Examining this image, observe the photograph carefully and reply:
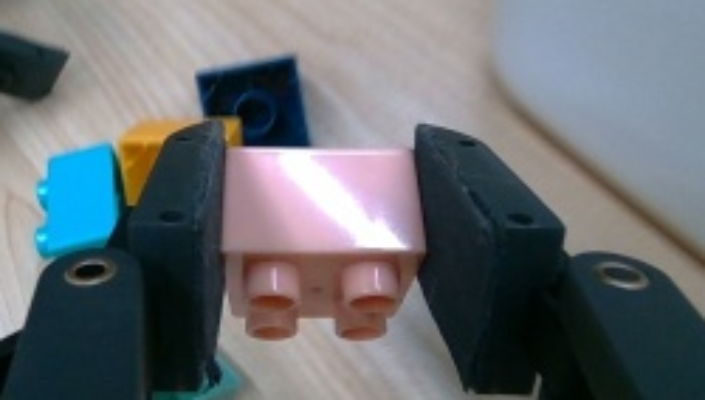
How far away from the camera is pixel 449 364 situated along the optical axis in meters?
0.166

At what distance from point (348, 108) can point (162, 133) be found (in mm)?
70

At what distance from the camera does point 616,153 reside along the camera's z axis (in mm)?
173

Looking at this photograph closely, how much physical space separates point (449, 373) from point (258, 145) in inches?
3.41

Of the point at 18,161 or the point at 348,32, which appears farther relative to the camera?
the point at 348,32

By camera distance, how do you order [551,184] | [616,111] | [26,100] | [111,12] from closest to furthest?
[616,111], [551,184], [26,100], [111,12]

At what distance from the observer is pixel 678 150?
155 millimetres

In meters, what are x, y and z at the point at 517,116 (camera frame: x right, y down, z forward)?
(0.053, -0.028, 0.208)

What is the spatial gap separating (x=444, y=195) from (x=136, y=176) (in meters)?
0.105

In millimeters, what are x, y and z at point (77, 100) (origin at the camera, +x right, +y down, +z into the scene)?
(-104, -38, 218)

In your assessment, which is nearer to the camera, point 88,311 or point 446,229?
point 88,311

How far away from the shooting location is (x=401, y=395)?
0.531 ft

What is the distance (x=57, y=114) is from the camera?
0.214 metres

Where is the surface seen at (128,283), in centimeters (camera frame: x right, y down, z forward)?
(-2.6, 1.0, 6.8)

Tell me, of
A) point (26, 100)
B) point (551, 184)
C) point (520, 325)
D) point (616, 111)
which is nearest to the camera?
point (520, 325)

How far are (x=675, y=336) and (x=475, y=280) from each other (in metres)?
0.023

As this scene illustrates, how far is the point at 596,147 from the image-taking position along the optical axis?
0.178 meters

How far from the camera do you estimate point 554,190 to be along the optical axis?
193 mm

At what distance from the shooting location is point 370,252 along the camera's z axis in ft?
0.324

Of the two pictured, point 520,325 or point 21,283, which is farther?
point 21,283

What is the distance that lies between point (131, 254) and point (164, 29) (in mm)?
187

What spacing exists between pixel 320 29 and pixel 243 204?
15.1 centimetres

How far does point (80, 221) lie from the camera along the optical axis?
154mm
